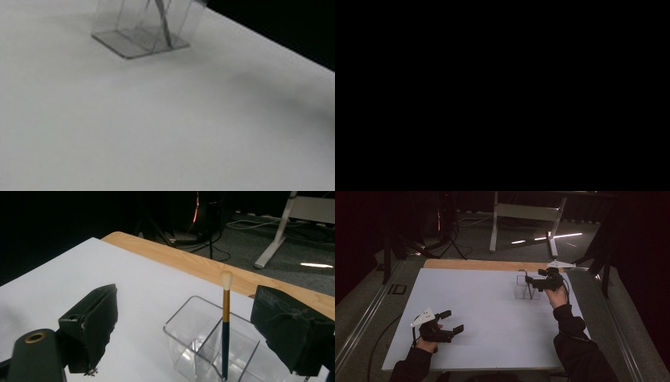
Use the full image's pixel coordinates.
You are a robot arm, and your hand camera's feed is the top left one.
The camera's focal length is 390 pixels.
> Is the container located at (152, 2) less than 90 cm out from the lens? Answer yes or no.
yes
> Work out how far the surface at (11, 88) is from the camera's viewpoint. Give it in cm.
Its depth is about 29.2 cm.
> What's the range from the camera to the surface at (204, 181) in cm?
I'd say 27.6 cm.
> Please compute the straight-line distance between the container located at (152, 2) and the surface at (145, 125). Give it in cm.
It comes to 13.8 cm.
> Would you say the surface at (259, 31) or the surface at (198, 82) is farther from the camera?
The surface at (259, 31) lies farther out.
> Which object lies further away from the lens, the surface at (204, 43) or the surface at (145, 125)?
I'd go with the surface at (204, 43).
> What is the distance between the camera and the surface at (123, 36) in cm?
Somewhere near 40.8 cm.
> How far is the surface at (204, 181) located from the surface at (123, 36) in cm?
The distance is about 19.4 cm.
